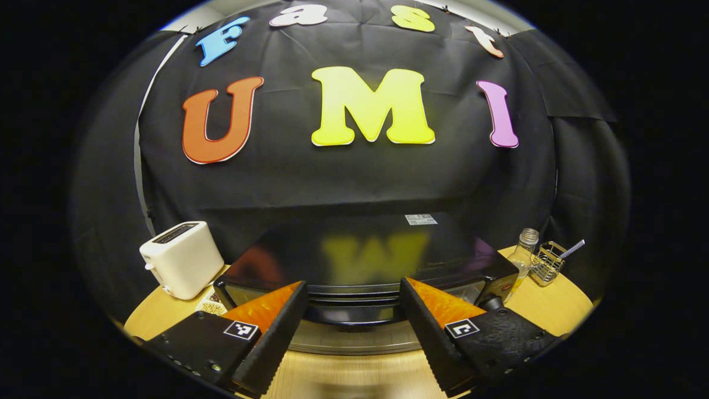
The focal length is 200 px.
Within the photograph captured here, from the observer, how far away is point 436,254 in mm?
178

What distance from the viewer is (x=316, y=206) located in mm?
457

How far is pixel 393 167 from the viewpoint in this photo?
0.459m

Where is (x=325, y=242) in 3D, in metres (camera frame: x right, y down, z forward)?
(-0.035, 0.059, 0.222)

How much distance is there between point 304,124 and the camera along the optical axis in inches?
16.96

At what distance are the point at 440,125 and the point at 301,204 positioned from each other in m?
0.439

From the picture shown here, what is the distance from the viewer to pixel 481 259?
0.513 ft

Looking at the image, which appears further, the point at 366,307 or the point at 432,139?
the point at 432,139

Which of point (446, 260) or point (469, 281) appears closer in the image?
point (469, 281)

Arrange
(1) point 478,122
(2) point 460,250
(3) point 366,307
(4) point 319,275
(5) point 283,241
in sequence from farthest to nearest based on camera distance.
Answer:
(1) point 478,122, (5) point 283,241, (2) point 460,250, (4) point 319,275, (3) point 366,307

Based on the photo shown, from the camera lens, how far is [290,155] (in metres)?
0.438

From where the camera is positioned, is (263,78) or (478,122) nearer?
(263,78)

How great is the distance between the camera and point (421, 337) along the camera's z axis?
0.078 m

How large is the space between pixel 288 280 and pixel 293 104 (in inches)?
18.24

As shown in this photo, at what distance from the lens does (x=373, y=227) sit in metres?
0.258

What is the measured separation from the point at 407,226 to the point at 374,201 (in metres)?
0.216

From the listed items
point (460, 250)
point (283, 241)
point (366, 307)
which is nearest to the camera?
point (366, 307)

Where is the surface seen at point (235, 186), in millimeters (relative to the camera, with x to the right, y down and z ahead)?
(-314, -41, 433)

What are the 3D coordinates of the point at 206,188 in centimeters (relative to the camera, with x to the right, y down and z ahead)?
(-42.0, -4.0, 42.4)

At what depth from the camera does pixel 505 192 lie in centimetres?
49.0

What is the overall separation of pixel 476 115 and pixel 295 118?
0.527 metres

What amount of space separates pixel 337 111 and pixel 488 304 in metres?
0.512

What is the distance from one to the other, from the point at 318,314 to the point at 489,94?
0.753m
